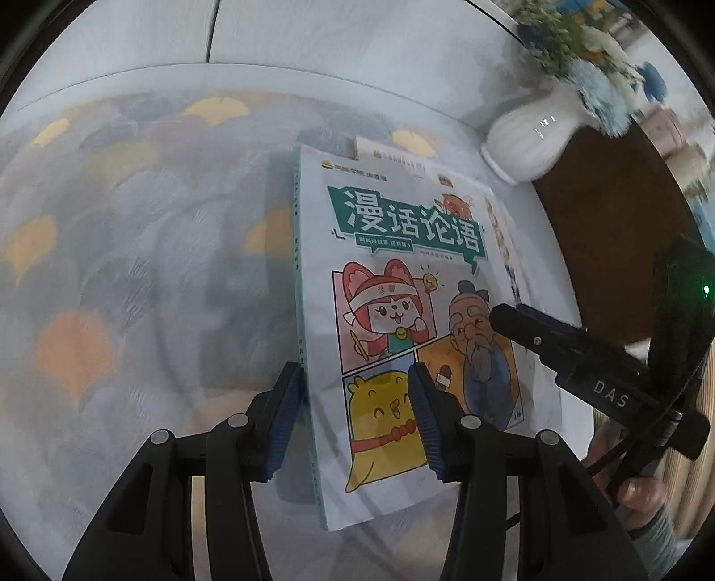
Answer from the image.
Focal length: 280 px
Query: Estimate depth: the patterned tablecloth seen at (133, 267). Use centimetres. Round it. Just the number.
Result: 11
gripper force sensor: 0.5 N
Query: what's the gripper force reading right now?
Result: 0.5 N
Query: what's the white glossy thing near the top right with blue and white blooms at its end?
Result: it's a white vase holding flowers.
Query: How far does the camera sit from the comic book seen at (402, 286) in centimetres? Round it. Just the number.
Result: 16
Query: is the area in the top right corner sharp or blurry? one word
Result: blurry
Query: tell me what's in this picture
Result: a black gripper is reaching over an illustrated chinese book on a patterned table surface, with a vase of flowers and a second black device on the right.
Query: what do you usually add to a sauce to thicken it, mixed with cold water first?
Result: cornstarch
